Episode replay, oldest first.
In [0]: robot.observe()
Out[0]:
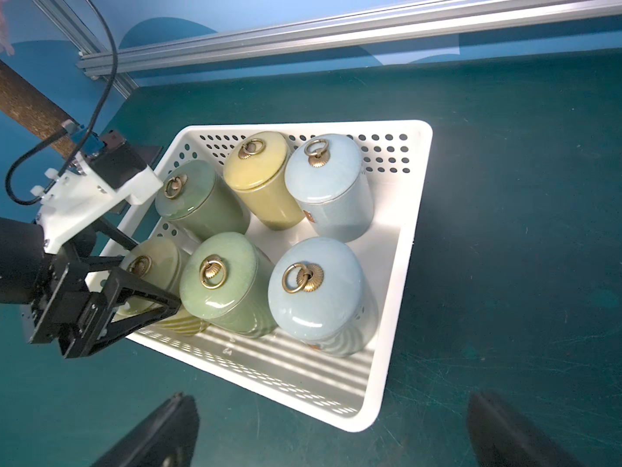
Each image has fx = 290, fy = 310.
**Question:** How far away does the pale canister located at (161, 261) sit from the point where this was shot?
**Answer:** 29.7 centimeters.

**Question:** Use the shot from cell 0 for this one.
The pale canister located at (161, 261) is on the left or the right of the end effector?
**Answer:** Left.

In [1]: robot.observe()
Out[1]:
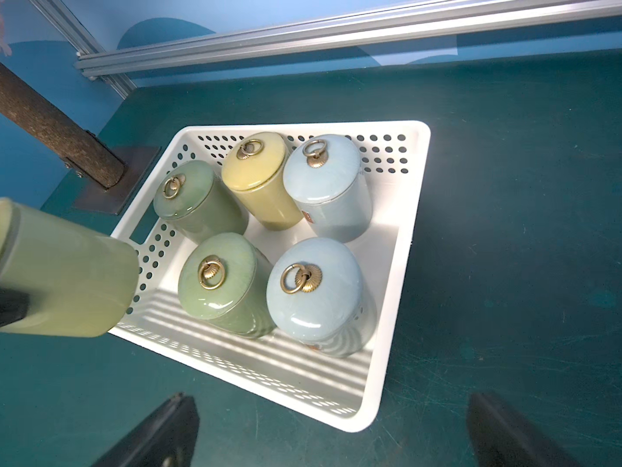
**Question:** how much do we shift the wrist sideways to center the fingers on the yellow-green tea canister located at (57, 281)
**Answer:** 17.8 centimeters left.

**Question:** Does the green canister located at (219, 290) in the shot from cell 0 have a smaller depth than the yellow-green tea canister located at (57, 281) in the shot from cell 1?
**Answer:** No.

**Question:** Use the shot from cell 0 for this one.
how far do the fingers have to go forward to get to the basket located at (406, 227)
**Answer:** 16.7 centimeters.

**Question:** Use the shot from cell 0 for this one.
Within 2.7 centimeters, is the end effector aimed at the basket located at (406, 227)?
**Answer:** No.

